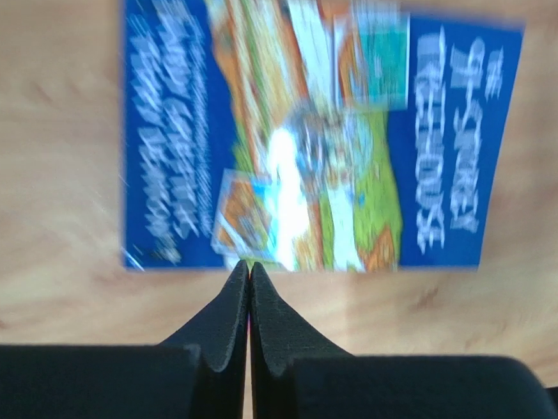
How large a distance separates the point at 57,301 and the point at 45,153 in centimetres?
8.4

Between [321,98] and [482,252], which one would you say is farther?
[482,252]

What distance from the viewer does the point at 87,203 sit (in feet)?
0.71

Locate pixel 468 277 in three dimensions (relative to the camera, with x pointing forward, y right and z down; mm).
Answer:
(287, 128, 46)

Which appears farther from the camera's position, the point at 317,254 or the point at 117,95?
the point at 317,254

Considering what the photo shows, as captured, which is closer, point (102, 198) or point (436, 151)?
point (102, 198)

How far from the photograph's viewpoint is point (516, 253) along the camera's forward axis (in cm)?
29.1

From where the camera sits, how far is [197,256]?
0.23 meters

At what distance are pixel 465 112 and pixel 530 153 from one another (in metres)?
0.06

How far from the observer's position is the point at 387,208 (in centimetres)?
24.5

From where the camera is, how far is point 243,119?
21.7 centimetres

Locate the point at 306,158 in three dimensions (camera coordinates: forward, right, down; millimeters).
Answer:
(227, 14, -28)

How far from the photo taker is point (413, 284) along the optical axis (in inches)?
10.98

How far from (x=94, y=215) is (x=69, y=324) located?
0.07 meters

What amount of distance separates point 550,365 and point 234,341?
0.34 m

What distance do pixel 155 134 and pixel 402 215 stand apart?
5.80 inches

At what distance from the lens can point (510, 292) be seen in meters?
0.30

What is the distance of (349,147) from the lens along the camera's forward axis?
0.23m

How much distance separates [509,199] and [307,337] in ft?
0.80

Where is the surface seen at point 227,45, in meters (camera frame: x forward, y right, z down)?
(0.208, -0.026, -0.082)

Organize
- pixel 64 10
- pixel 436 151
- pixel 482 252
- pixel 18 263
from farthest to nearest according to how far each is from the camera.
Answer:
pixel 482 252 → pixel 436 151 → pixel 18 263 → pixel 64 10

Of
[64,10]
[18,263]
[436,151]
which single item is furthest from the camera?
[436,151]

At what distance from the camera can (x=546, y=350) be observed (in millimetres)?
322
